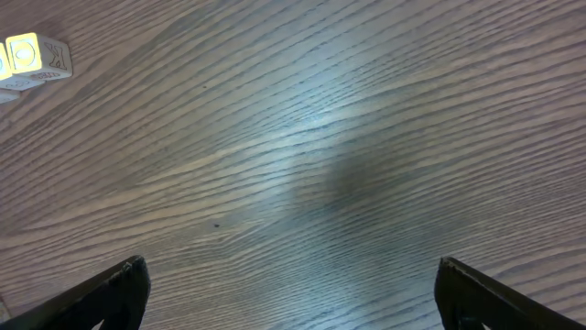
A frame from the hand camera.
(1) what's the forward distance to the W-sided cube seen at (39, 58) from the fingertips along the gripper's pointing direction
Reply in plain English.
Solution: Estimated 18.3 cm.
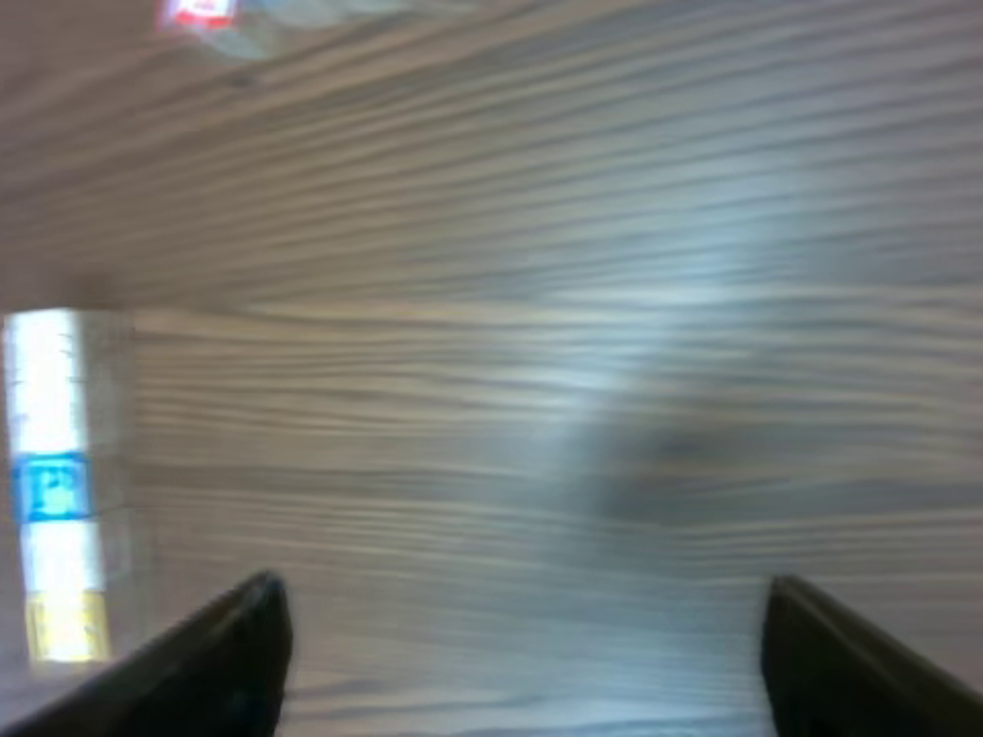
(2) what's the forward distance to the yellow block seen at (66, 613) from the fingertips along the gripper's pointing direction
Reply in plain English.
Solution: Estimated 14.1 cm.
